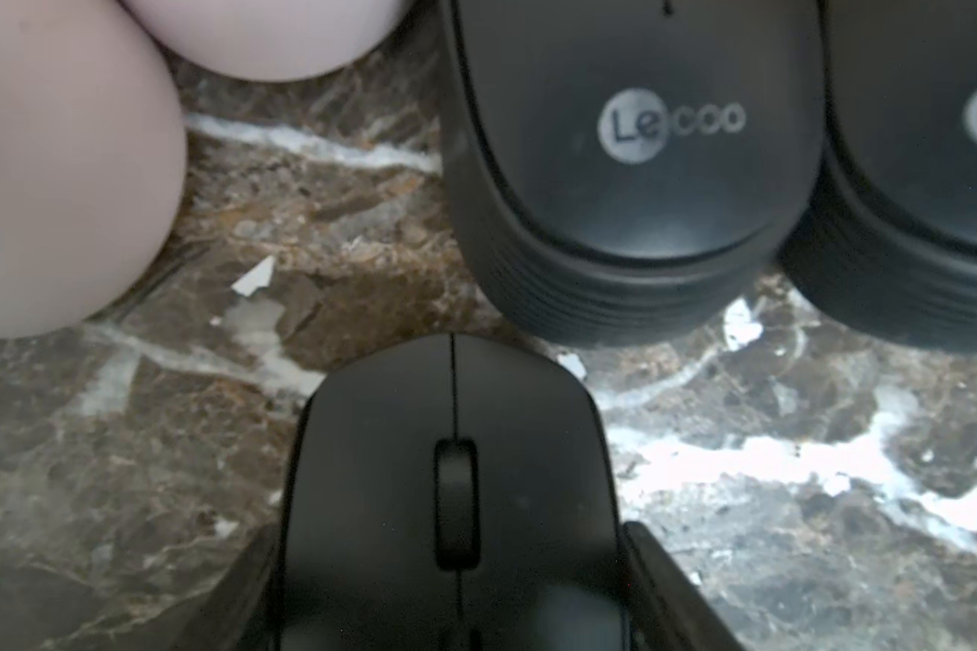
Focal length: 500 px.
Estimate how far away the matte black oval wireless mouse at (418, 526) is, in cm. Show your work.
Physical size ≈ 5.4 cm
Opposite edges: (284, 526), (617, 526)
Size in the image = 617 - 284 = 333 px
Depth = focal length · physical size / size in the image = 500 · 5.4 / 333 = 8.1 cm
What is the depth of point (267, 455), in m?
0.096
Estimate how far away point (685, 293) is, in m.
0.075
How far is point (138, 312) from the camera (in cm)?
9.3
